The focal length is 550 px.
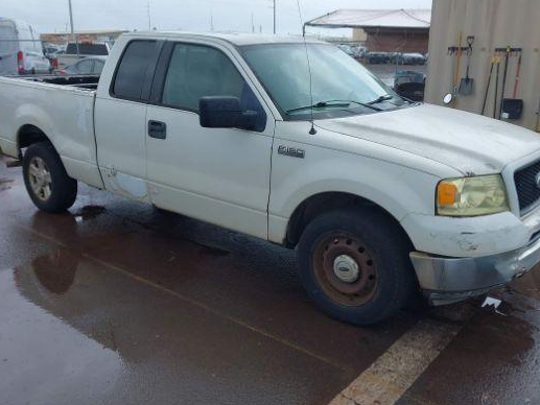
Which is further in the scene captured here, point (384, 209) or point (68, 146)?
point (68, 146)

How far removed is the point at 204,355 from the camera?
3.40 m

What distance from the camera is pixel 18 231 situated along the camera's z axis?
5.52 m

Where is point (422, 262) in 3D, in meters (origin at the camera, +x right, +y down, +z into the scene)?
(0.90, 0.35, 3.22)

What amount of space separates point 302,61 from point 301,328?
6.84 feet

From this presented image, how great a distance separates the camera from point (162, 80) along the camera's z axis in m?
4.52

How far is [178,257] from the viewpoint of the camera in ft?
16.1

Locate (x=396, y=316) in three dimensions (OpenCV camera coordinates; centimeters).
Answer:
(90, 82, 392)

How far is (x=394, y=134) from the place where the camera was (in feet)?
11.6

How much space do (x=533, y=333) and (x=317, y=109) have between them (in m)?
2.13

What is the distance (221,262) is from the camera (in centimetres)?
481

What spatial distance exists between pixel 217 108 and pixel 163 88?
1.05m

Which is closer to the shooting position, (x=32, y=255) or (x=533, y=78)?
(x=32, y=255)

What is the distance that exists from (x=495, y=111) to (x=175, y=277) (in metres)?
5.48

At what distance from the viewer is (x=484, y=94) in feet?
25.8

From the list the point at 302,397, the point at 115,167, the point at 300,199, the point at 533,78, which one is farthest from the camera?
the point at 533,78

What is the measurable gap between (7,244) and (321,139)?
3.34 meters

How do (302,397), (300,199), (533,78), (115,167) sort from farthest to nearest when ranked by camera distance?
1. (533,78)
2. (115,167)
3. (300,199)
4. (302,397)

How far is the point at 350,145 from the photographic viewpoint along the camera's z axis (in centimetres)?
341

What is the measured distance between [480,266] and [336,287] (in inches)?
38.8

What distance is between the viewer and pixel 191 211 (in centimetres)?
443

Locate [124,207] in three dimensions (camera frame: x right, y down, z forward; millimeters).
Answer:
(-1685, 53, 6351)

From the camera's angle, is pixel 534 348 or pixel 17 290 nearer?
pixel 534 348
